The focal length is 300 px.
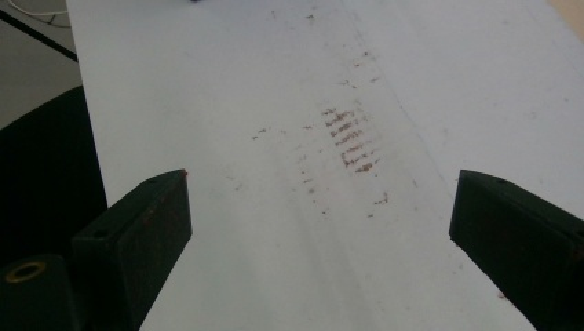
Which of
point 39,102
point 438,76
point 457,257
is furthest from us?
point 39,102

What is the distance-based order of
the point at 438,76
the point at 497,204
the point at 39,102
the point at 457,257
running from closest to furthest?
the point at 497,204
the point at 457,257
the point at 438,76
the point at 39,102

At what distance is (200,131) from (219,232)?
0.333 ft

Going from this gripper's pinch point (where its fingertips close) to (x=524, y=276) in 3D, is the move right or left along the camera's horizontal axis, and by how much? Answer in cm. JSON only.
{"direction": "right", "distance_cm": 4.6}

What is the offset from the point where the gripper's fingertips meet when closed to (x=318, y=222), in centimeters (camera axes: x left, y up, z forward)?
(-1.6, -4.5, 15.7)

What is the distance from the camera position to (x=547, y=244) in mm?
63

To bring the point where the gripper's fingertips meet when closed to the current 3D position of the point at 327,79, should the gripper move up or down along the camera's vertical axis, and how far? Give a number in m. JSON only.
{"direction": "up", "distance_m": 0.095}

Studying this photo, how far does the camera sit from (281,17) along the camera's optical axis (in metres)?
0.333

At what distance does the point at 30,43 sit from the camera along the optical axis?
3.829 ft

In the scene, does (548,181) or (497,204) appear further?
(548,181)

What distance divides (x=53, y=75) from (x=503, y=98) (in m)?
1.410

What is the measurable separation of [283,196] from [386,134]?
116 millimetres

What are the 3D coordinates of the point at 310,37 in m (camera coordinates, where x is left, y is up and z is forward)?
(-0.021, 0.138, 0.324)

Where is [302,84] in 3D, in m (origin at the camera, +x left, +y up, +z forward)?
(-0.011, 0.082, 0.308)

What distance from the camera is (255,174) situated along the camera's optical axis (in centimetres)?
28.4

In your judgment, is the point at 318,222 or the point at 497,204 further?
the point at 318,222

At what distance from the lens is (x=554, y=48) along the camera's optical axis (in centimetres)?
31.0

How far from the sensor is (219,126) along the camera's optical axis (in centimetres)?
30.0

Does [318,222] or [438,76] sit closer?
[318,222]

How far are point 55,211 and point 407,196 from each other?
0.376 meters

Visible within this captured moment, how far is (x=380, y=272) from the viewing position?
0.256 m

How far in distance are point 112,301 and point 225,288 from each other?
213 mm

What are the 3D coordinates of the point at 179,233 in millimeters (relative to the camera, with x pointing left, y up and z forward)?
(34, -21, 90)

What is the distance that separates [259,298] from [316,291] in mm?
48

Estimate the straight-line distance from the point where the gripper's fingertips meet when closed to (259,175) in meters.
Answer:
0.176

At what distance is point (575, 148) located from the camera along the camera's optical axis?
11.02 inches

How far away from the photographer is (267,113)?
0.987 feet
